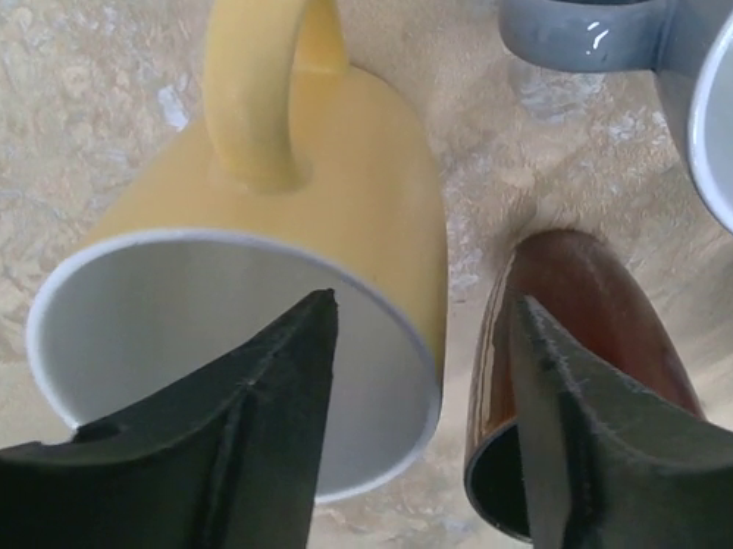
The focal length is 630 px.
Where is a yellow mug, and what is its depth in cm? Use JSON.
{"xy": [284, 204], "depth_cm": 10.8}
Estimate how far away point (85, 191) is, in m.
0.222
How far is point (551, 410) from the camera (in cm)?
9.0
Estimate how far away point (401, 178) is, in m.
0.141
